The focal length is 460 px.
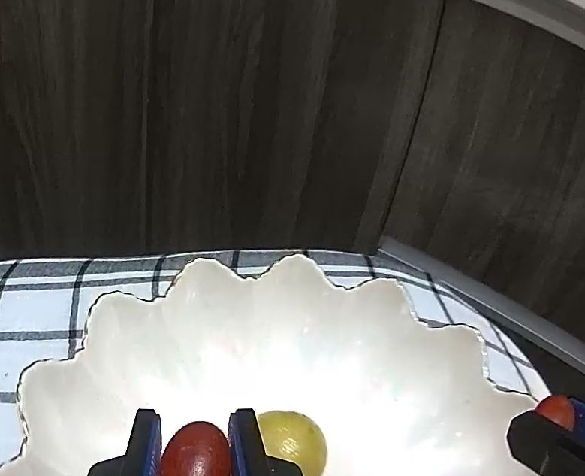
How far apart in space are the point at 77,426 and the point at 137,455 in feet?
0.438

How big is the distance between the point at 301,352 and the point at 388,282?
0.235 feet

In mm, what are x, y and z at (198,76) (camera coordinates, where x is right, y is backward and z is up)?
(-118, -594, 222)

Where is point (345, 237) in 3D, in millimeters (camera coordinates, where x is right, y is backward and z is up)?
(69, -603, 2)

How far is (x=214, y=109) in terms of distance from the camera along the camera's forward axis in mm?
608

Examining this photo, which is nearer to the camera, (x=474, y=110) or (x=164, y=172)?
(x=474, y=110)

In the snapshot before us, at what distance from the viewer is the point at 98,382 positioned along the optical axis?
0.214 meters

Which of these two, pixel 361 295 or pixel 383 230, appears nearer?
pixel 361 295

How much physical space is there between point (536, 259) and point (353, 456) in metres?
0.362

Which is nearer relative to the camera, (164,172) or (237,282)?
(237,282)

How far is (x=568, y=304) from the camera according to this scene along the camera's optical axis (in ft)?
1.600

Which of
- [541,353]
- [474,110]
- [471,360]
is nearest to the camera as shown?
[471,360]

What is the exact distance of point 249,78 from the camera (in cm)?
56.3

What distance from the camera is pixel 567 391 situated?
0.517 m

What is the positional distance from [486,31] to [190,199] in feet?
1.598

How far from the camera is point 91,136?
1.883 ft

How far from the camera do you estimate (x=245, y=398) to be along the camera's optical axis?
0.880 feet

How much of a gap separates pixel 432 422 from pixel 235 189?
0.459 metres

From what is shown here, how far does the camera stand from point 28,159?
0.487 metres

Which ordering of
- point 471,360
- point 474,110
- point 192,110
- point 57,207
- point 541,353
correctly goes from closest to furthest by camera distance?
point 471,360, point 474,110, point 541,353, point 57,207, point 192,110

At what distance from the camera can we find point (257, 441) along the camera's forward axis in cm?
10.0

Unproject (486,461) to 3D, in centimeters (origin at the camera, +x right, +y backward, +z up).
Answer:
(12.2, -23.5, -12.4)

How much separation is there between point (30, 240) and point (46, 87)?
0.673ft
